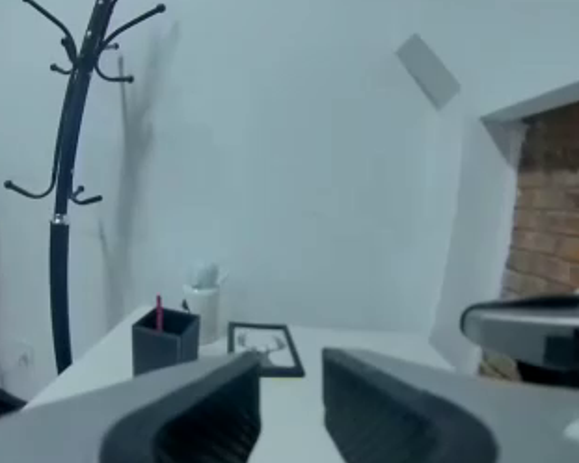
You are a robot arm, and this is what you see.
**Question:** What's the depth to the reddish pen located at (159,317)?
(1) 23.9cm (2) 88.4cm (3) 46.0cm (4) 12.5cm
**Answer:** (3) 46.0cm

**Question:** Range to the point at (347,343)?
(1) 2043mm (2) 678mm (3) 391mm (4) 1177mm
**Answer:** (2) 678mm

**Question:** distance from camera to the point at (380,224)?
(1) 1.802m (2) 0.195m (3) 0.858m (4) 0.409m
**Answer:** (3) 0.858m

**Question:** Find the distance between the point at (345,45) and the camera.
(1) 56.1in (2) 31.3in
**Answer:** (2) 31.3in

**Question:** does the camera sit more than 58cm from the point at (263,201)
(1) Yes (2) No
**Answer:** (1) Yes

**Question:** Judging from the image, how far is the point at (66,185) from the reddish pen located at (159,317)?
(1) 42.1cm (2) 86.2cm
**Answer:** (1) 42.1cm

